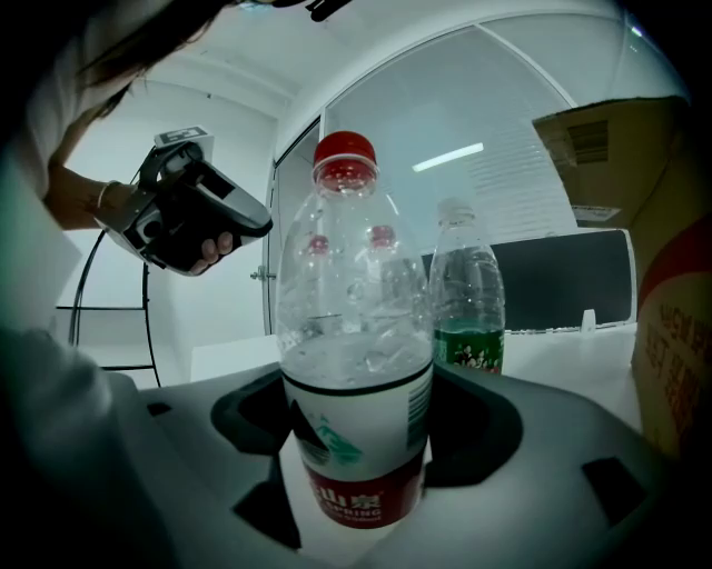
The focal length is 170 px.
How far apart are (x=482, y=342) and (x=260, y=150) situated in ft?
8.749

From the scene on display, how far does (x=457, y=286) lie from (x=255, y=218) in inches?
7.53

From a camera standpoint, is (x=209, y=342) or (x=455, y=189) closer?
(x=455, y=189)

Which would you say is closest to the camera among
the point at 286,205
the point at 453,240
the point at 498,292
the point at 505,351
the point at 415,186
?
the point at 498,292

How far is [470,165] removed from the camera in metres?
0.486

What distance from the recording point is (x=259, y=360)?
0.348 m

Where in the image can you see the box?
[678,299]

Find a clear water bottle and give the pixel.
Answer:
(354, 366)

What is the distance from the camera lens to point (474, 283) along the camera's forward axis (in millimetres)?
116

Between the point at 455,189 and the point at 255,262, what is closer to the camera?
the point at 455,189

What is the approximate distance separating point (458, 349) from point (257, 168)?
8.090 ft

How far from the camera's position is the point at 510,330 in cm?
37.3

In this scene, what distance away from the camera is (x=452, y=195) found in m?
0.545

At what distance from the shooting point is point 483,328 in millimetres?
108

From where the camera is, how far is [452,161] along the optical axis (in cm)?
52.8

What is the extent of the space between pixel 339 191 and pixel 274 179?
7.856ft

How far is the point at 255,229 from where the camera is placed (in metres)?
0.145

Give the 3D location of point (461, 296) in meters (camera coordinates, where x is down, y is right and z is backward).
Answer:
(0.011, 0.082, -0.119)

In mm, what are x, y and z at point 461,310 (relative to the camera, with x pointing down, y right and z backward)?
(23, 82, -118)
